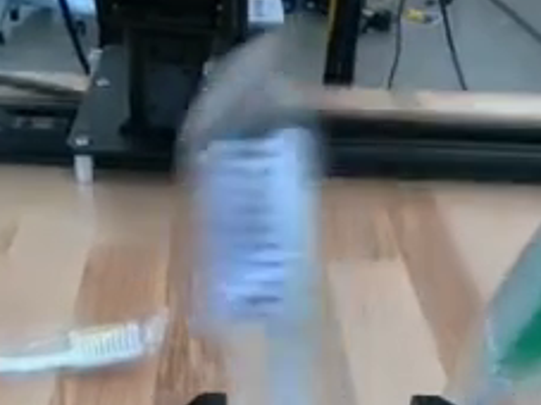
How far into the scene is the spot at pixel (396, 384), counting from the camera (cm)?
About 33.9 centimeters
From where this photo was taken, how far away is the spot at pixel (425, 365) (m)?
About 0.352 meters
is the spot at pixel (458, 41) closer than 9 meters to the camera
Yep
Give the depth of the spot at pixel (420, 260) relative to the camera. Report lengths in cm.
About 43.5 centimeters
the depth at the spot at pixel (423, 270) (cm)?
About 42.8 centimeters
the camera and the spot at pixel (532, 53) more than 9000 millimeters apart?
Nope
